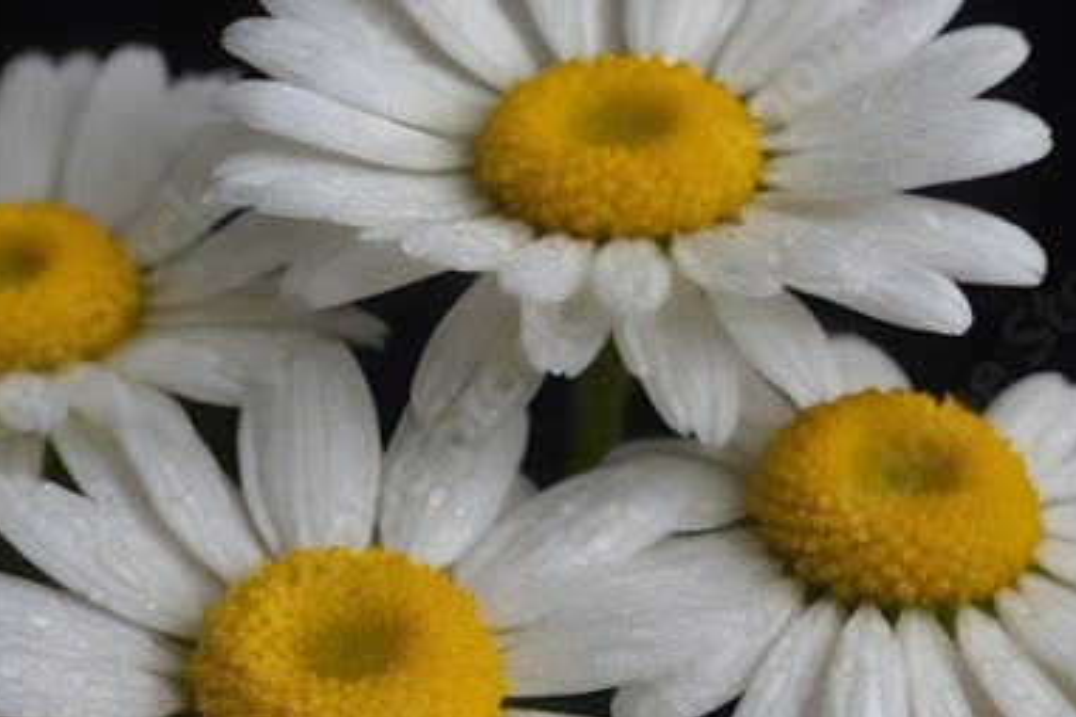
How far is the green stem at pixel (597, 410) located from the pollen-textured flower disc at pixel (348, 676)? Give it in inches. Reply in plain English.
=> Close to 1.0 in.
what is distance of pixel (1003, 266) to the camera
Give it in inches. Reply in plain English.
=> Somewhere near 7.0 in.
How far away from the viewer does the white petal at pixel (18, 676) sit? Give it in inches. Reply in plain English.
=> I'd say 6.8 in.
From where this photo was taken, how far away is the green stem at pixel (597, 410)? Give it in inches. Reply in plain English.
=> It's roughly 7.6 in from the lens.
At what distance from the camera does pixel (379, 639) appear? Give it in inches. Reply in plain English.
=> Around 7.0 in.
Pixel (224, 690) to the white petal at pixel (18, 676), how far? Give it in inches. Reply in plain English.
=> Somewhere around 0.4 in.
